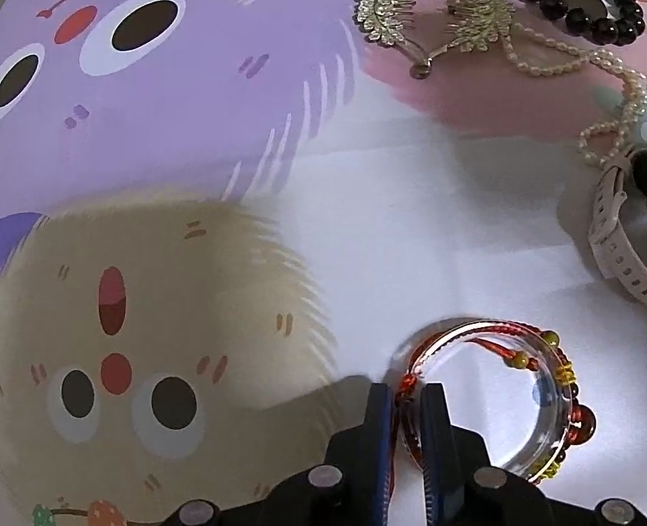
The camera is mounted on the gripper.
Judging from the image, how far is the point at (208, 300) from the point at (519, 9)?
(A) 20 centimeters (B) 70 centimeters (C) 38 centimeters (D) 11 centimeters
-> A
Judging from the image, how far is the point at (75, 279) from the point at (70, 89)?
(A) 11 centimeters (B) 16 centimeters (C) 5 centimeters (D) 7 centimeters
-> A
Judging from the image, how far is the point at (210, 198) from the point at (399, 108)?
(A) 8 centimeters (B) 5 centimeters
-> A
